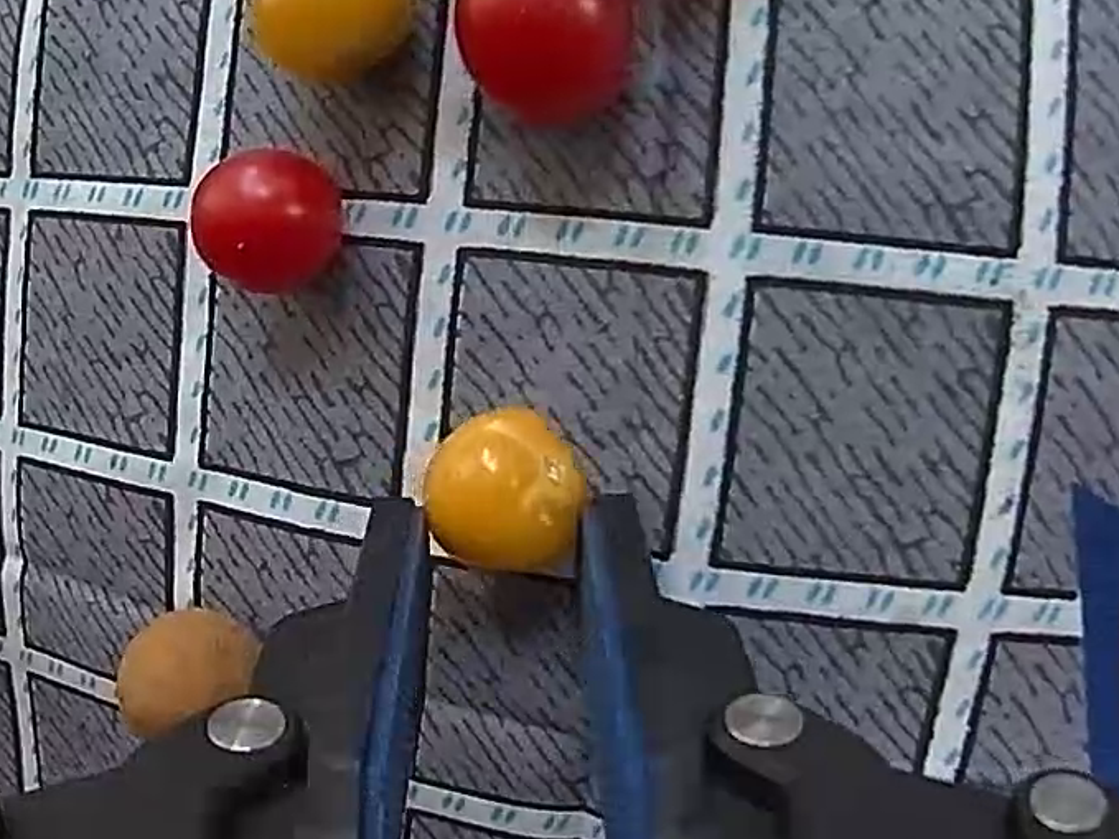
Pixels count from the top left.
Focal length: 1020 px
**Turning the picture a quarter turn clockwise, is the red tomato at (269, 226) then above or below the yellow tomato at (506, 487)?
a. above
b. below**
a. above

**A speaker who always confuses left and right asks for 'the left one' of the yellow tomato at (506, 487) and the red tomato at (269, 226) in this picture. Which do they actually want, the red tomato at (269, 226) or the yellow tomato at (506, 487)?
a. the yellow tomato
b. the red tomato**
a. the yellow tomato

